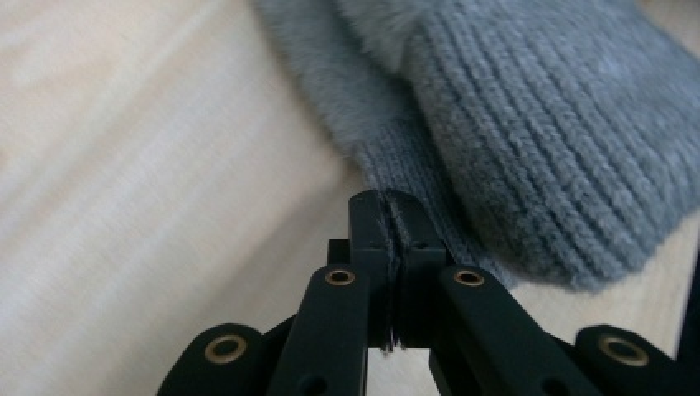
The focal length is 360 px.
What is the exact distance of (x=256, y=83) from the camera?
13.2 cm

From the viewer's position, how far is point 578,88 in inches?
3.21

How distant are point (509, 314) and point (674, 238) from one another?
158mm

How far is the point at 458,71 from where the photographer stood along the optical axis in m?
0.087

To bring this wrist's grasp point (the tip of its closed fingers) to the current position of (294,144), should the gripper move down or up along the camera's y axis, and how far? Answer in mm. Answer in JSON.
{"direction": "up", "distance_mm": 27}

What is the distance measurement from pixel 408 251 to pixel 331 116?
56mm

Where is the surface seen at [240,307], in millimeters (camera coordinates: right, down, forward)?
(-35, 34, 113)

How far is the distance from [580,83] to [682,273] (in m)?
0.138

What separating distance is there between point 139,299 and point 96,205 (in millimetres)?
32

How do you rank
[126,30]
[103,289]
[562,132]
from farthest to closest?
[126,30], [103,289], [562,132]

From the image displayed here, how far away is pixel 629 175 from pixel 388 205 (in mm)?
54

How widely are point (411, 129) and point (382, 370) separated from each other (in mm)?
77

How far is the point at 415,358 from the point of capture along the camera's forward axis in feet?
0.364

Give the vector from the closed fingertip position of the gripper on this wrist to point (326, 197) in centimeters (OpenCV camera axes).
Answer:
(-1.8, -0.8, 1.4)

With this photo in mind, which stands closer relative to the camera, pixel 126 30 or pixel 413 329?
pixel 413 329

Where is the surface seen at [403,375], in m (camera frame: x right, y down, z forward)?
(0.017, 0.055, 0.111)

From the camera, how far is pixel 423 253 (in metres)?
0.079

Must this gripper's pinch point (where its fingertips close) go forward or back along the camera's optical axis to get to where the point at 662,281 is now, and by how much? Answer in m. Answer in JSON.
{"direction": "forward", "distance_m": 0.043}

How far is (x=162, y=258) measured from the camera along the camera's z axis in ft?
0.363

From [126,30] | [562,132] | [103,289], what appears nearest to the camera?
[562,132]

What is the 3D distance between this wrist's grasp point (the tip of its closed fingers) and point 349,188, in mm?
19

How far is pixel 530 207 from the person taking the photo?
80mm

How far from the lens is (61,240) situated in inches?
4.14

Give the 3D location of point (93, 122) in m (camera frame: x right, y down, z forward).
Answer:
(-0.083, -0.024, 0.115)

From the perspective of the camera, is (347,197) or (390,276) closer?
(390,276)

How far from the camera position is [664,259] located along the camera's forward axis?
6.27 inches
